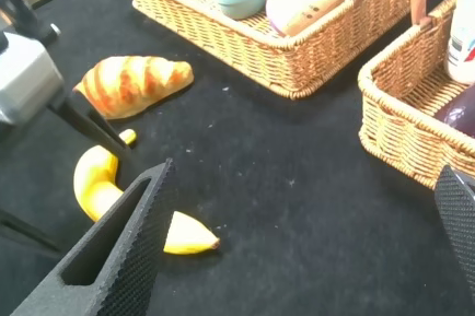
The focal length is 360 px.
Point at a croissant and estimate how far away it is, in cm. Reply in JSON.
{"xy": [127, 81], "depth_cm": 39.4}
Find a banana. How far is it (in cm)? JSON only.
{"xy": [190, 238], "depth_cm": 28.1}
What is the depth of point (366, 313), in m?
0.246
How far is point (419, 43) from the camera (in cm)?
30.5
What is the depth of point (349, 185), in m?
0.305
